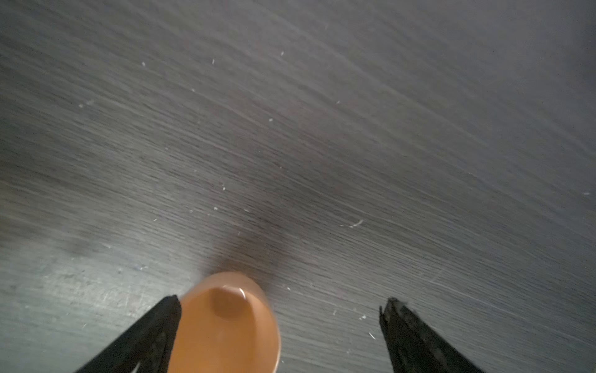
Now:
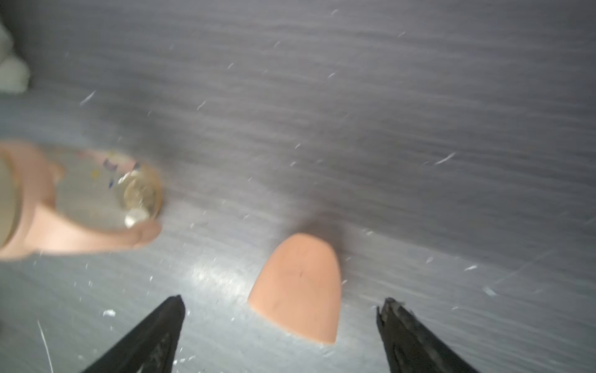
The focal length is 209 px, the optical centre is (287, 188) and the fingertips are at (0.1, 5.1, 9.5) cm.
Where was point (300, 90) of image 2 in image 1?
[233, 127]
